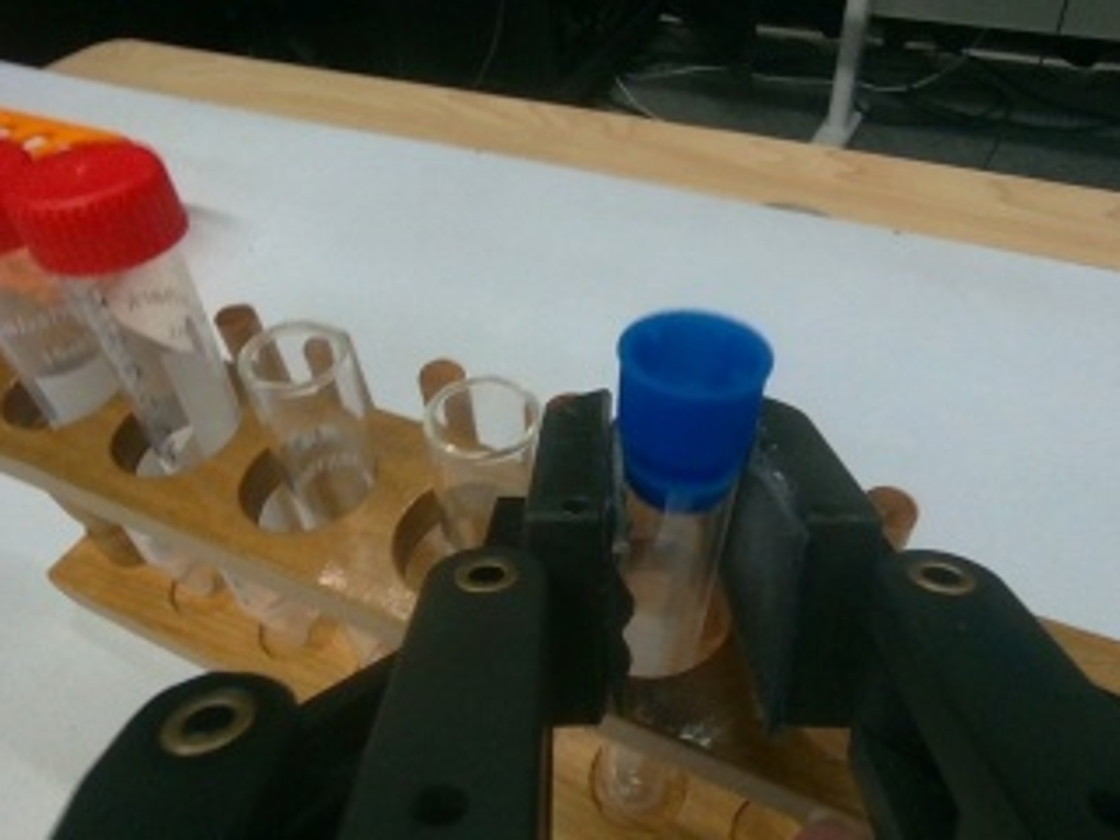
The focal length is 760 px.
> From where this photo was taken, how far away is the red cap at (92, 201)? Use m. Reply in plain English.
Estimated at 0.100 m.
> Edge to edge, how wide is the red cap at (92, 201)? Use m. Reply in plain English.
Looks like 0.019 m.
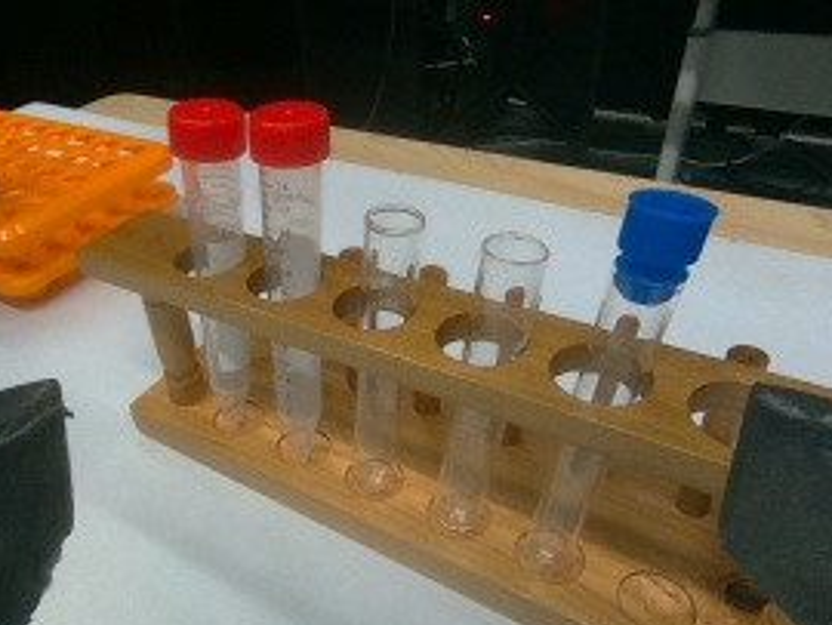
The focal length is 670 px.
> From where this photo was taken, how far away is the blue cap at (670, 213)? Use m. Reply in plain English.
Estimated at 0.125 m.
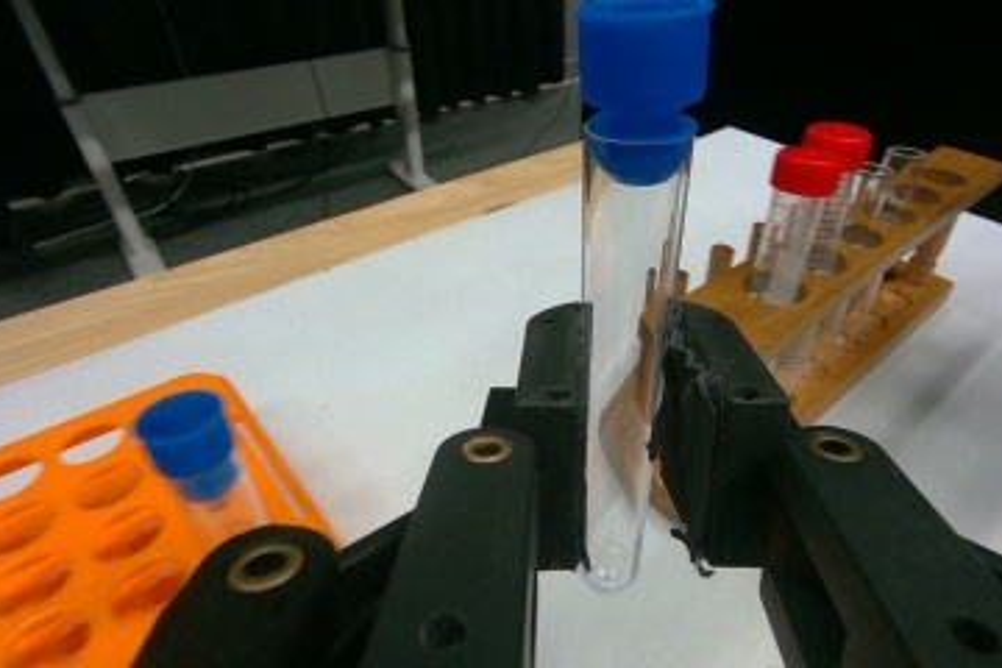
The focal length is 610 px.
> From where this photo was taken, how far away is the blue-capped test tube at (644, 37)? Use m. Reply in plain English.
Estimated at 0.053 m.
